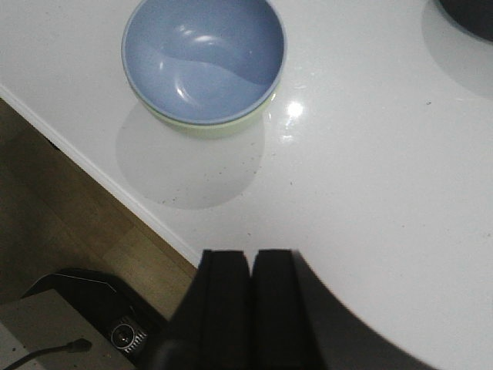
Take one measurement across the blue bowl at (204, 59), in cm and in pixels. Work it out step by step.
Real size: about 13.0 cm
Edge pixels: (123, 63), (283, 63)
Apparent size = 283 - 123 = 160 px
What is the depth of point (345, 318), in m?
0.080
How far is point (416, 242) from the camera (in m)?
0.330
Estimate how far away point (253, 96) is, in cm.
34.2
